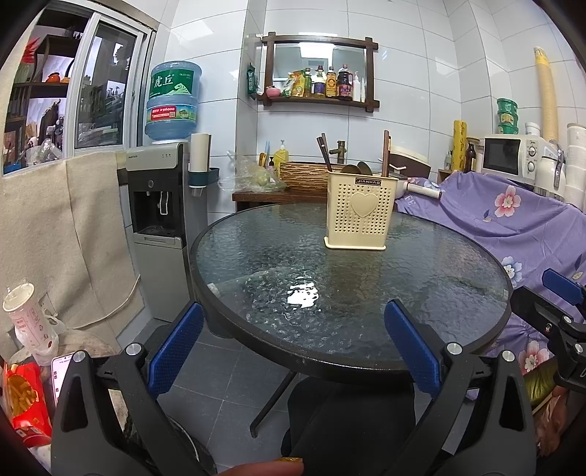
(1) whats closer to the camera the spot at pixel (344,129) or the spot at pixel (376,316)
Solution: spot at pixel (376,316)
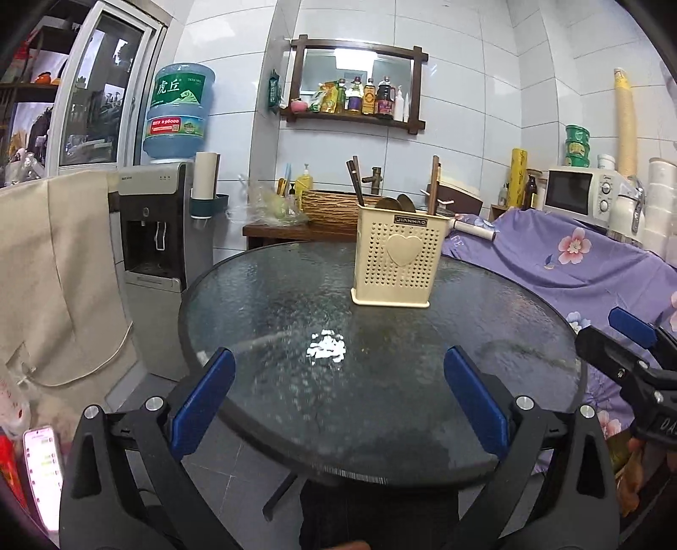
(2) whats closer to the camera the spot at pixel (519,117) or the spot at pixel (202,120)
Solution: spot at pixel (202,120)
